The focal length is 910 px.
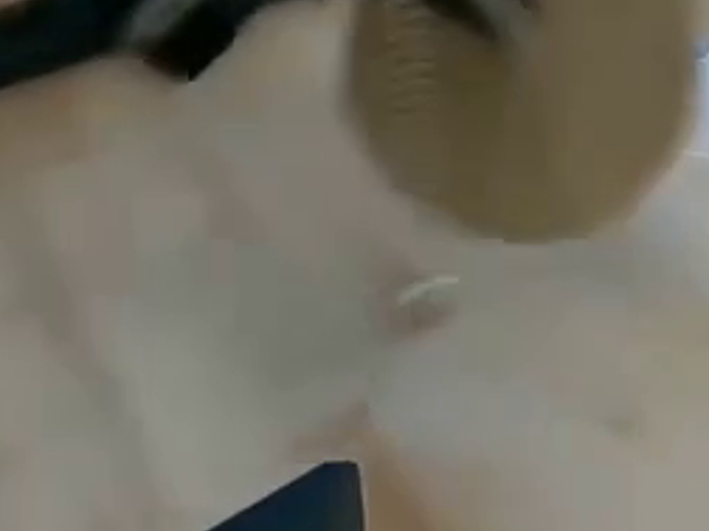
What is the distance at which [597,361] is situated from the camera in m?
0.36

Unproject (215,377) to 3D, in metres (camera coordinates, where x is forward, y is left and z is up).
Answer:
(0.392, 0.056, -0.047)

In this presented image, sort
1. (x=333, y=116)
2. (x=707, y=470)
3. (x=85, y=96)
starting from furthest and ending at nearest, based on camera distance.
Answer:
(x=85, y=96) > (x=333, y=116) > (x=707, y=470)

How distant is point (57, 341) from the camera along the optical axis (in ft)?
1.41

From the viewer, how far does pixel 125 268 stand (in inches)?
18.22

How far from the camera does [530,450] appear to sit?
1.082 feet

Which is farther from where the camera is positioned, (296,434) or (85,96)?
(85,96)

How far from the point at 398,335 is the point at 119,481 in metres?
0.12

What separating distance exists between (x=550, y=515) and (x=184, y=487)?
136 mm

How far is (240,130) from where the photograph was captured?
547mm

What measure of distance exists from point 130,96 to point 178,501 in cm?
32.3

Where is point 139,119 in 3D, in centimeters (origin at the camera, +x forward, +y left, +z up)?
(57.5, 12.2, 8.4)

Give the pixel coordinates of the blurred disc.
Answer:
(519, 63)

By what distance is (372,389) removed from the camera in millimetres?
370

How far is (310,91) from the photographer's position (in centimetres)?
57.0

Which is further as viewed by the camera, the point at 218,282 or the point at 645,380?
the point at 218,282

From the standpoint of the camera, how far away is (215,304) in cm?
43.0

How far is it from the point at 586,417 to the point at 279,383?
0.13 metres
